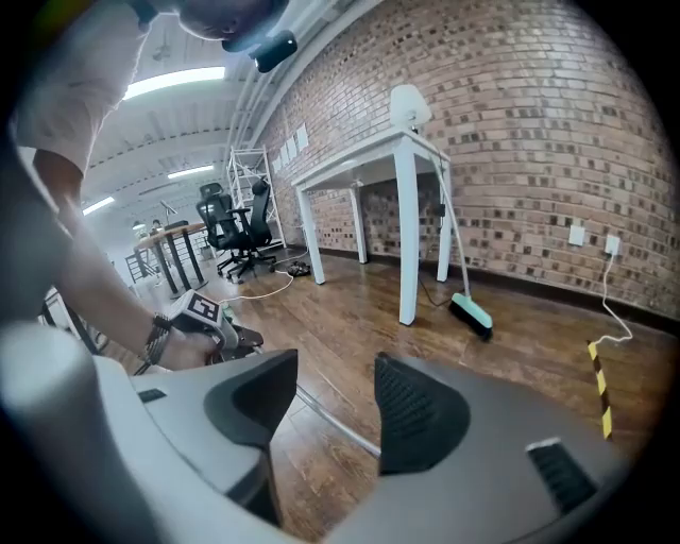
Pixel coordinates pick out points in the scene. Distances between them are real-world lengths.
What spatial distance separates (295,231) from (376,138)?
2148 mm

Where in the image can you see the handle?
(332, 422)

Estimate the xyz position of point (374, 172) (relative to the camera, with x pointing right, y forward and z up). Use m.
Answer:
(0.177, 0.738, 0.526)

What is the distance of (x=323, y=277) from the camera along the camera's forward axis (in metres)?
1.23

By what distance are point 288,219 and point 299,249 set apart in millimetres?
523

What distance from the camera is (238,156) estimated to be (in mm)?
2046

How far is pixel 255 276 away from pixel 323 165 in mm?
1411

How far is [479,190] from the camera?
2.131ft

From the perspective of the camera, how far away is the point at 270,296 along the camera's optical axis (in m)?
1.17

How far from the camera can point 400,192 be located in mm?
484

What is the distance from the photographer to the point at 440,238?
866mm

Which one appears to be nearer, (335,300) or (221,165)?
(335,300)

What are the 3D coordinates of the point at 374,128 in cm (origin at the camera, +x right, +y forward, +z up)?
(25.2, 92.2, 107.5)

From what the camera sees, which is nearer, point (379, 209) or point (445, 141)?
point (445, 141)

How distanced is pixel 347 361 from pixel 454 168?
1131 millimetres

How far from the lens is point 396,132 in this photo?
0.37 metres

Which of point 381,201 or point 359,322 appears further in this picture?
point 381,201

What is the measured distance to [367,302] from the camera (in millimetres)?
915
